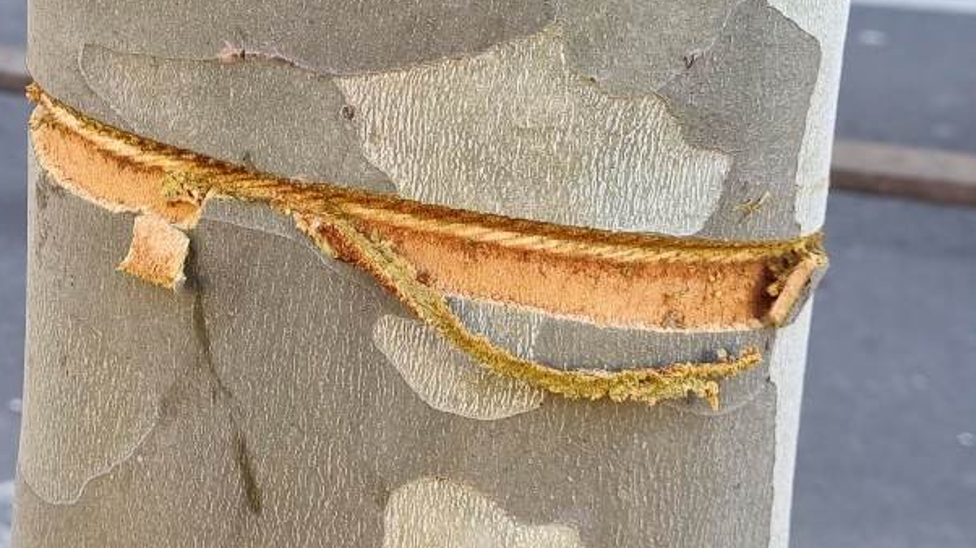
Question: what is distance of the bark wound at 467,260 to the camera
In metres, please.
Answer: I'd say 0.672m.

